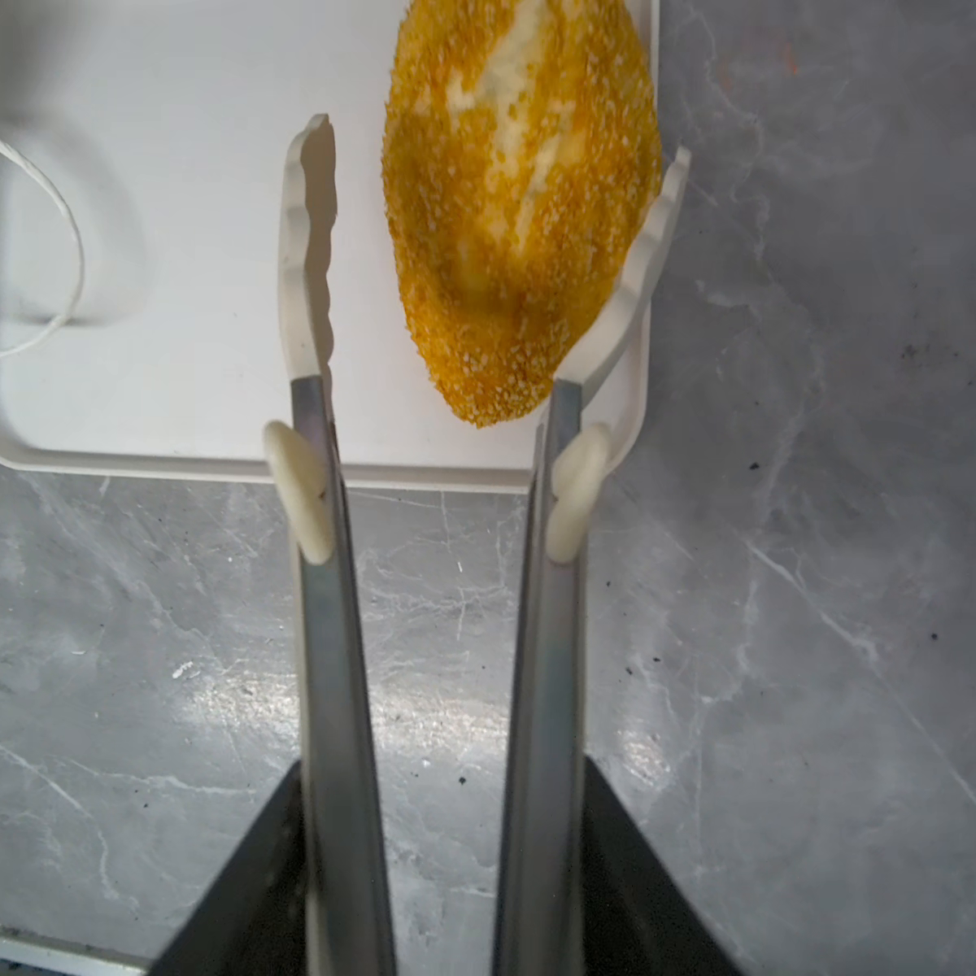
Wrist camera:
<question>The loaf at pixel (518, 212) sideways from the fingers: how far? A rough figure will do. Don't use digits.</question>
<answer>Right: three centimetres.</answer>
<question>How far does the arm still need to advance before the fingertips are even with the loaf at pixel (518, 212)? A rough figure will do. Don't use digits.</question>
<answer>Twelve centimetres.</answer>
<question>Up or down, and how much, to bring the fingers in line with the loaf at pixel (518, 212) in the wrist camera picture? A rough figure will do. Don't use digits.</question>
<answer>Up: eight centimetres.</answer>
